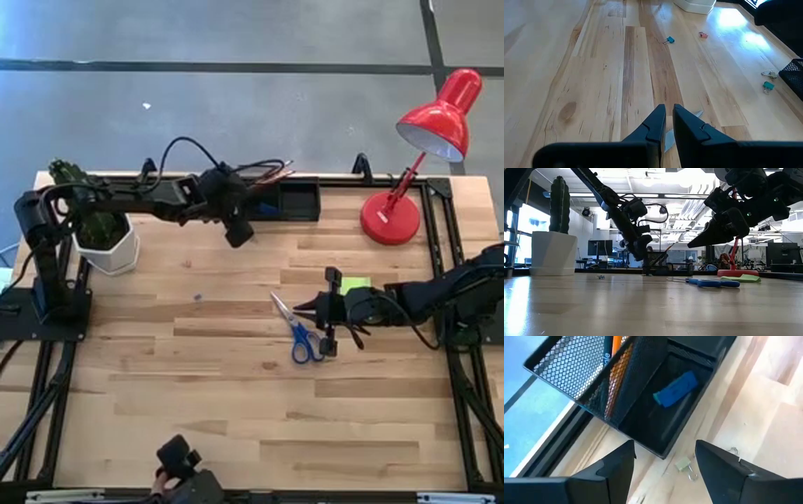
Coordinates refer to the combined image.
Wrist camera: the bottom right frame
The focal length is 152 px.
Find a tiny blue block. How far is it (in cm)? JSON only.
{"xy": [675, 388], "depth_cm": 17.9}
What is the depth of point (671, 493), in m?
0.156
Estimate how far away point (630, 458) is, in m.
0.089
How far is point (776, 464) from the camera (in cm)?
15.1
